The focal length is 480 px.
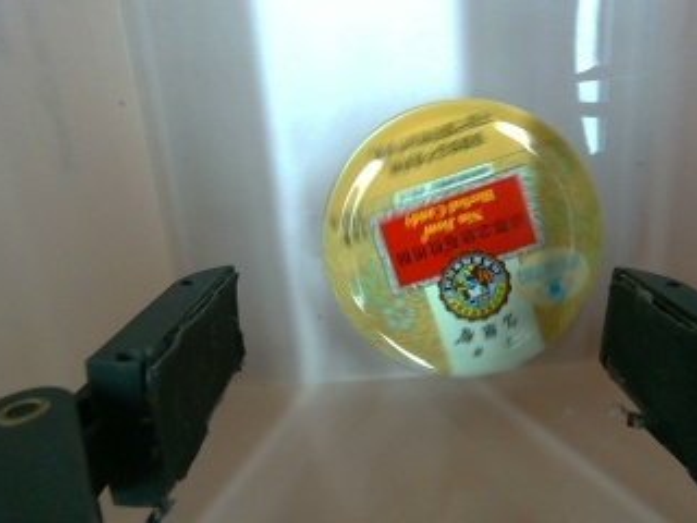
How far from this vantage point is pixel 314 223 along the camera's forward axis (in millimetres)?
144

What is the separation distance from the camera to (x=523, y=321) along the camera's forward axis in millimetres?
122

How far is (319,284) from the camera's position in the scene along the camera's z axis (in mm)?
149

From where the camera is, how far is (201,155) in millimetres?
140

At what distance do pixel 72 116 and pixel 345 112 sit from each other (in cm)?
7.8

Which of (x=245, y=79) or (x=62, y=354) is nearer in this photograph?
(x=245, y=79)

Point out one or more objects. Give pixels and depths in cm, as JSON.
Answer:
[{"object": "round yellow tin", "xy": [465, 234], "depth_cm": 11.7}]

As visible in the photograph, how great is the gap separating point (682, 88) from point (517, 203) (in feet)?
0.189

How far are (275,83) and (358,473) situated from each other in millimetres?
106

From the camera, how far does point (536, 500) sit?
10.2cm

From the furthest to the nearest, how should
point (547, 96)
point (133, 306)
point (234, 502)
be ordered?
point (133, 306) > point (547, 96) > point (234, 502)

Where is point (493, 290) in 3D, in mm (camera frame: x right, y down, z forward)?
(38, 8, 120)

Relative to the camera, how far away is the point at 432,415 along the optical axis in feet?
0.446

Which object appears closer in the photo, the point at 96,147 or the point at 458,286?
the point at 458,286

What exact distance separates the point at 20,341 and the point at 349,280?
4.53 inches

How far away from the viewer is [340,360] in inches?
6.09

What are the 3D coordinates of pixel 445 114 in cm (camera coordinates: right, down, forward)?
(2.3, -3.5, 11.0)

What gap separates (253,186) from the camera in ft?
0.465
